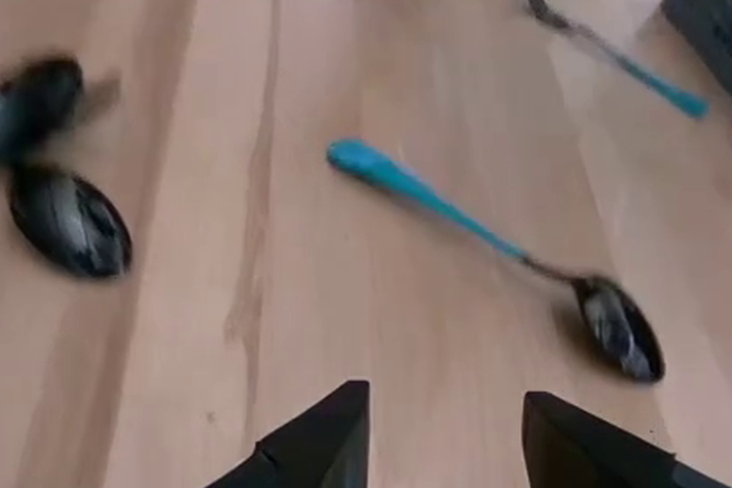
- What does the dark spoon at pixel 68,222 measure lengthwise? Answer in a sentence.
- The longest side of the dark spoon at pixel 68,222 is approximately 6.1 cm.
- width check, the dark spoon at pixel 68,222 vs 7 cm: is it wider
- no
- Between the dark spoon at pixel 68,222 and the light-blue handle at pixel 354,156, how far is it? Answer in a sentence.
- The dark spoon at pixel 68,222 lies at a distance from the light-blue handle at pixel 354,156 of about 13.0 cm.
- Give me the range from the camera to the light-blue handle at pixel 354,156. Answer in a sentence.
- The image puts the light-blue handle at pixel 354,156 at a depth of 28.6 cm.
